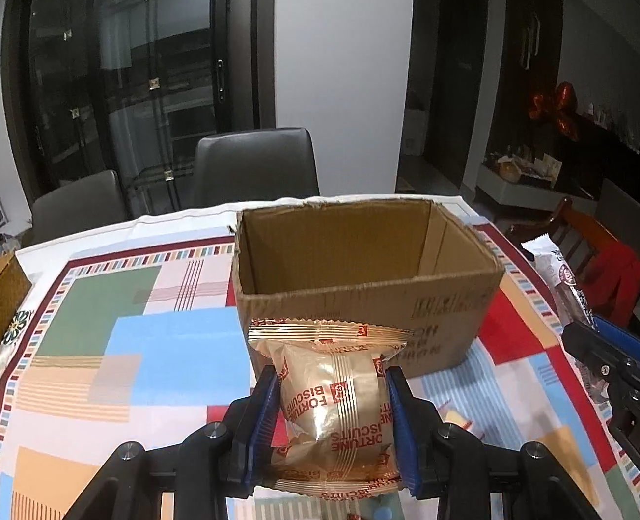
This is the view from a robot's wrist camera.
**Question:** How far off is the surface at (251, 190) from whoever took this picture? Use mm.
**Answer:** Approximately 907 mm.

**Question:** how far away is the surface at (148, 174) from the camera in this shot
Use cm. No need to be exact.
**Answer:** The camera is 142 cm from the surface at (148, 174).

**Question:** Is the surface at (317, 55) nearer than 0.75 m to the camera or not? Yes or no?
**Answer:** no

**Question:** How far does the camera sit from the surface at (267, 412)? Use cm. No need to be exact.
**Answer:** Depth: 8 cm.

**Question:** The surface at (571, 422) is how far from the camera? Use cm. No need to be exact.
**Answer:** The depth is 24 cm.

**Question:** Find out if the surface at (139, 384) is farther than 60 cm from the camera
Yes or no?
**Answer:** no

